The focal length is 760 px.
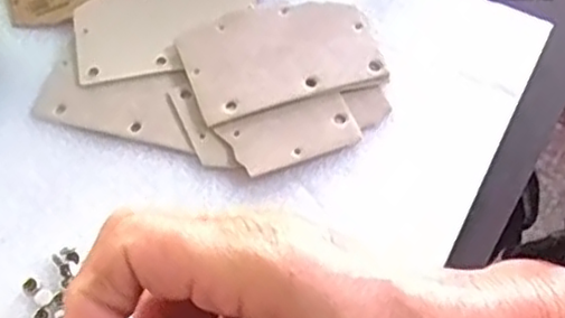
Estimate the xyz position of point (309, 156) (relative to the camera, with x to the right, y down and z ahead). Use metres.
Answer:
(0.011, -0.001, 0.315)

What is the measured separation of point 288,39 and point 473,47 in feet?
0.277

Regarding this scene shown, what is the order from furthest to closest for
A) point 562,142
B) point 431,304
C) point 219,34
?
1. point 562,142
2. point 219,34
3. point 431,304

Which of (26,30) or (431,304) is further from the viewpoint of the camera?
(26,30)

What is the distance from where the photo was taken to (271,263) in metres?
0.194

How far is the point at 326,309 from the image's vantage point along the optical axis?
19.4 cm

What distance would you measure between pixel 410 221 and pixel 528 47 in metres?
0.107

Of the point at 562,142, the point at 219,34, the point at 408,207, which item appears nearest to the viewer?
the point at 408,207

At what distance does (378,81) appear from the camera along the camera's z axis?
0.334 m

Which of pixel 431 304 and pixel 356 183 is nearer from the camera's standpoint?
pixel 431 304

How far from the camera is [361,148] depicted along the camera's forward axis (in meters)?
0.321

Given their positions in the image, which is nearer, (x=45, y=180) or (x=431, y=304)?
(x=431, y=304)

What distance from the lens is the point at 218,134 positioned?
1.052ft

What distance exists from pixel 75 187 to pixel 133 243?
0.419ft

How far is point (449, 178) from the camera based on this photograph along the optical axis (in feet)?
1.044

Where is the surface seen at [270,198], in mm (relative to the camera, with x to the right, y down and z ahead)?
(-5, 16, 310)

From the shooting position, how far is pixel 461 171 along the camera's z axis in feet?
1.047

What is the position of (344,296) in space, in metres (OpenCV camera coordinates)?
(0.016, 0.035, 0.197)

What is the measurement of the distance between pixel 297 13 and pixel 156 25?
0.215ft

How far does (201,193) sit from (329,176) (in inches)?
2.09

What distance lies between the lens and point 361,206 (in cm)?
31.2

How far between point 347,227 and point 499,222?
0.066m

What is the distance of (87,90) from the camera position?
0.339 metres
